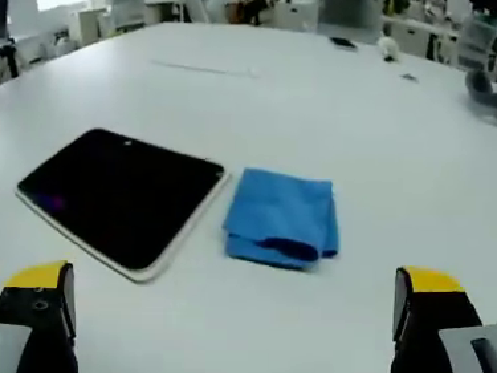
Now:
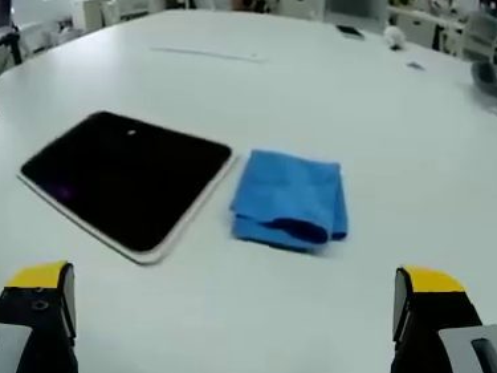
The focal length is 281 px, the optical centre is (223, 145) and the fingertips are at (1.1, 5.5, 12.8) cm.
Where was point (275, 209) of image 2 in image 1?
[266, 228]
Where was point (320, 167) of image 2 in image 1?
[311, 185]
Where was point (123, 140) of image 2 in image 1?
[118, 156]
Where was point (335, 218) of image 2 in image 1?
[327, 236]
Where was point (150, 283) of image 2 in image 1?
[145, 300]
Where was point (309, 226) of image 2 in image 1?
[300, 245]
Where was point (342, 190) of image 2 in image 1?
[334, 207]
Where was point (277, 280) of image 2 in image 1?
[269, 297]
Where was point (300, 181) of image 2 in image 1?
[292, 200]
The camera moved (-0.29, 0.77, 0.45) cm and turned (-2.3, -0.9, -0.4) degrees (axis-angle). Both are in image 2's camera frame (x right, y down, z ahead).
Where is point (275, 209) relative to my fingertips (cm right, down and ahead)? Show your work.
In image 1: (266, 228)
Lens distortion: small
With the camera's turn undone = (266, 228) rotated by (2.3, 0.9, 0.4) degrees = (269, 216)
Parallax in y = 216 - 209 = 7 px, too small to triangulate
Depth by eye ≈ 22.7 cm
Right of the camera ≈ 4.3 cm
Down from the camera ≈ 5.3 cm
From the fingertips = (right, down, depth) - fingertips = (4.3, 5.3, 22.7) - (1.1, 5.5, 12.8) = (3.2, -0.2, 9.9) cm
If I closed now, would that point be between the fingertips? no
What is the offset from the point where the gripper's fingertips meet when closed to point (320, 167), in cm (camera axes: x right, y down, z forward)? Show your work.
In image 1: (311, 185)
Lens distortion: small
With the camera's turn undone = (311, 185) rotated by (2.3, 0.9, 0.4) degrees = (315, 174)
Parallax in y = 174 - 167 = 7 px, too small to triangulate
Depth by eye ≈ 26.6 cm
Right of the camera ≈ 9.6 cm
Down from the camera ≈ 2.3 cm
From the fingertips = (right, down, depth) - fingertips = (9.6, 2.3, 26.6) - (1.1, 5.5, 12.8) = (8.5, -3.2, 13.8) cm
If I closed now, would that point be between the fingertips? no
